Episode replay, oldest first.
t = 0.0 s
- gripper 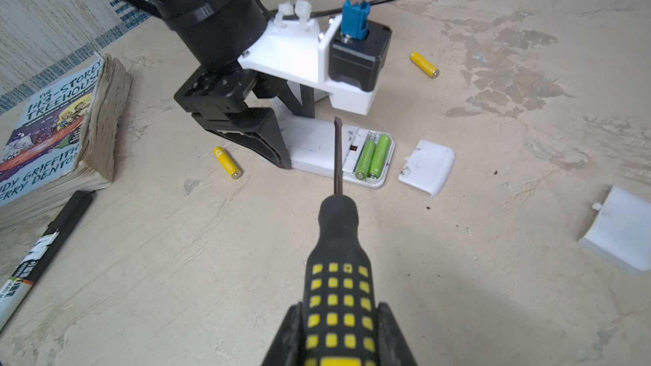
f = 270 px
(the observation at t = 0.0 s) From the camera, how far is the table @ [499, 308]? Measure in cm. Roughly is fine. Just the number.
18
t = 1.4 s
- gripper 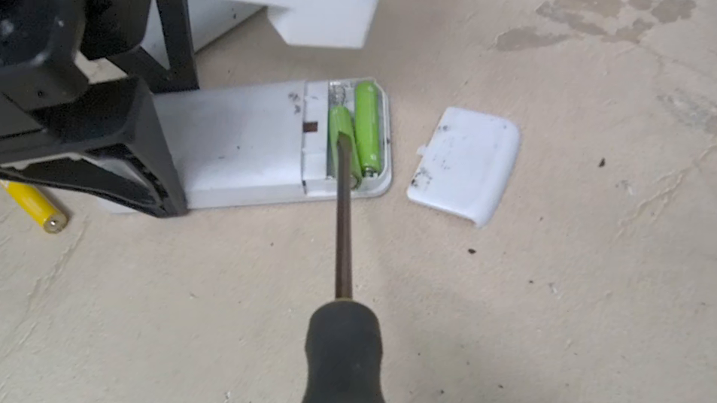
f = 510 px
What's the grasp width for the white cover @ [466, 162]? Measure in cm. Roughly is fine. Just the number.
4
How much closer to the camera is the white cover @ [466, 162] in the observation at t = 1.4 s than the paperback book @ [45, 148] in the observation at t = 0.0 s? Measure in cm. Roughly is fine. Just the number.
9
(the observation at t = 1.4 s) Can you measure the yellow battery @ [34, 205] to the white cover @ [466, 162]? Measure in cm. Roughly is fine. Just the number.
19
